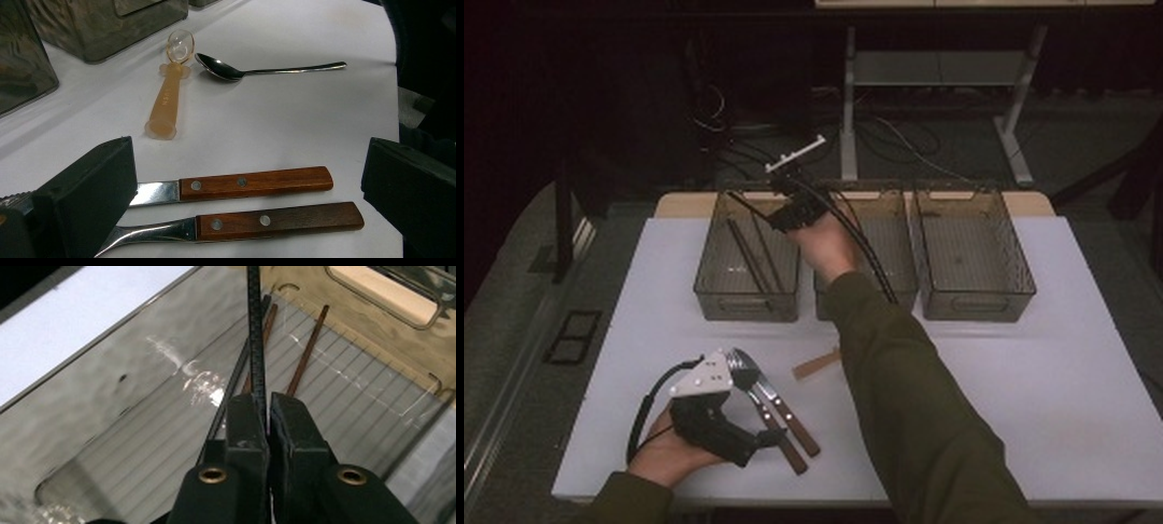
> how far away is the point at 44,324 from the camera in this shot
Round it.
12 inches
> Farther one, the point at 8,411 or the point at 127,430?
the point at 127,430
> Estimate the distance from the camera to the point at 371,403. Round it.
9 inches
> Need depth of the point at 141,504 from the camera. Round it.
9 inches
